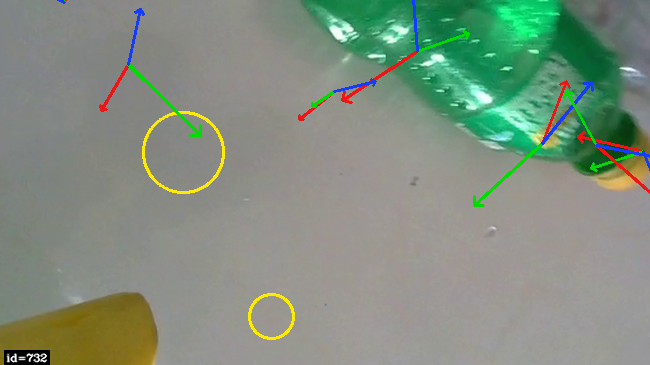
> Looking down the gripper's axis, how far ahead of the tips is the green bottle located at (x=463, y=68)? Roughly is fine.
8cm
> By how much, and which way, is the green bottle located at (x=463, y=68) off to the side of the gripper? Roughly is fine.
2cm right
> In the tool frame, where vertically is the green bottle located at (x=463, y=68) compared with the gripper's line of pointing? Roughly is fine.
2cm up
